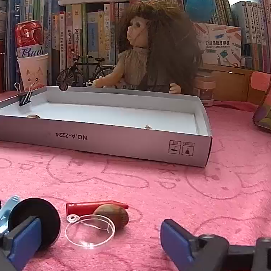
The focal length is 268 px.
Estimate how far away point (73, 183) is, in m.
0.245
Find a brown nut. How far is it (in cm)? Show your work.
Position in the image: (111, 214)
Opposite edges: (100, 205), (127, 224)
Apparent span = sqrt((127 - 100)^2 + (224 - 205)^2) = 33 px
Real span: about 2.3 cm
Distance from the camera = focal length * real span / apparent span = 268 * 2.3 / 33 = 18.7 cm
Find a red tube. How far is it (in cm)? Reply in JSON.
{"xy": [83, 207], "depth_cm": 19.4}
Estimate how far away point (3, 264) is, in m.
0.071
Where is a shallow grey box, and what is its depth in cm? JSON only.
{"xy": [92, 141], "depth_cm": 29.7}
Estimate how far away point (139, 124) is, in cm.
40.6
